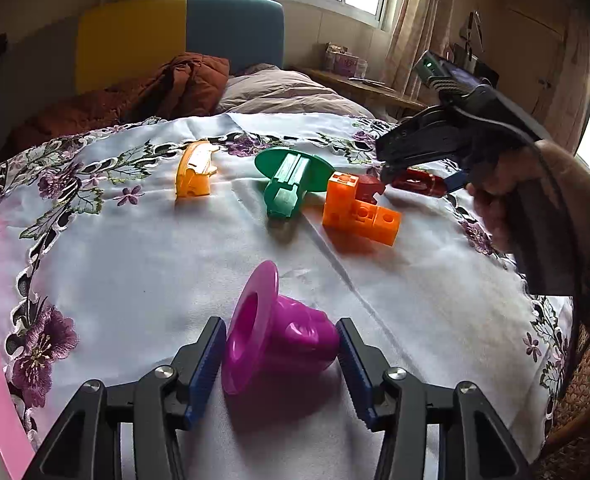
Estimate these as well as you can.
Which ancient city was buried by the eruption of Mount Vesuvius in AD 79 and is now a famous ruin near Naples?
Pompeii was buried by that eruption.
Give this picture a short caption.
Gripper reaching for a purple plastic piece
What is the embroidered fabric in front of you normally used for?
It is normally used to cover and decorate a table.
Compared with the small red block at (370, 184), is the spot at pixel (362, 361) closer to the camera?
Yes.
I need to know: is the white embroidered tablecloth at (151, 263) over 30 cm from the camera?
No.
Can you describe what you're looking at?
Black gripper jaws are around a purple plastic piece on a white flowered cloth, with orange, green and red plastic pieces beyond it and a hand holding a black device on the right.
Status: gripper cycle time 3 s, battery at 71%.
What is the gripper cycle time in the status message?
3 s
Compute the norm of the vector from the white embroidered tablecloth at (151, 263) to the point at (417, 179).
roughly 25.8 cm
How far back from the lens is the magenta plastic flanged cup at (274, 335)?
I'd say 8.8 cm.
